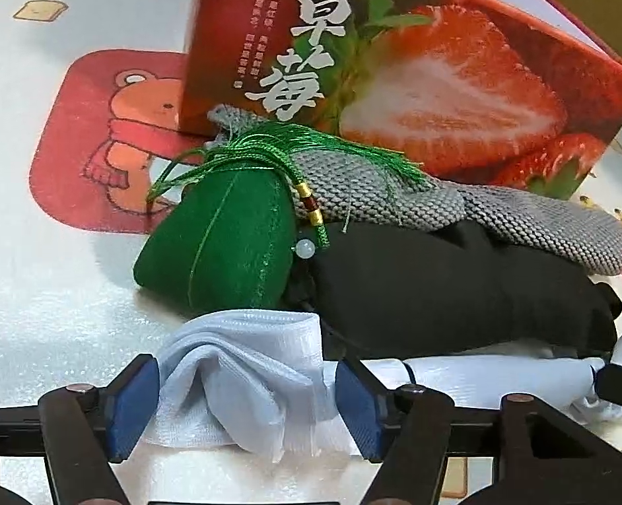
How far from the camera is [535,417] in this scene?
90mm

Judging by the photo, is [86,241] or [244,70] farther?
[244,70]

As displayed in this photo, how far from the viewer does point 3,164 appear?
0.215m

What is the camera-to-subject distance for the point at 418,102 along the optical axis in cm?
27.4

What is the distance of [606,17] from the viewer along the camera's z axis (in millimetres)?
647

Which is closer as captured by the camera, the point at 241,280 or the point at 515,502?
the point at 515,502

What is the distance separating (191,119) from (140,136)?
0.031 metres

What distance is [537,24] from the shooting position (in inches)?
9.38

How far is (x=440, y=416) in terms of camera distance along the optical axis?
9.3cm

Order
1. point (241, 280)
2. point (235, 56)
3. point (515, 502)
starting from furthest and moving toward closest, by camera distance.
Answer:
point (235, 56)
point (241, 280)
point (515, 502)

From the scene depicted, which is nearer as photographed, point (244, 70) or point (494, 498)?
point (494, 498)

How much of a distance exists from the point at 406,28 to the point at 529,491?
0.230 meters

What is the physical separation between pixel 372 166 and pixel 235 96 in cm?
8.3

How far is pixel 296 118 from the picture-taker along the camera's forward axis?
0.897 ft

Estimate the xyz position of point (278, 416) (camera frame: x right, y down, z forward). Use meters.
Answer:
(-0.009, 0.052, 0.150)

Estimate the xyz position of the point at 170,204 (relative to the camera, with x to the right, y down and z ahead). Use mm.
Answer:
(-69, -24, 236)

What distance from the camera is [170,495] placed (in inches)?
5.85

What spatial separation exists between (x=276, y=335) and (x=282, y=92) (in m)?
0.155

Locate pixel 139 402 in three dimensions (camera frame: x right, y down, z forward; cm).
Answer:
(-4.1, 3.7, 11.1)

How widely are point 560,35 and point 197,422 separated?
0.907ft

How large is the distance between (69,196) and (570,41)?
29.4 cm

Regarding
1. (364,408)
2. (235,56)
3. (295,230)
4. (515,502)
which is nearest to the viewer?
(515,502)

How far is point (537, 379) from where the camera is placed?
0.642ft
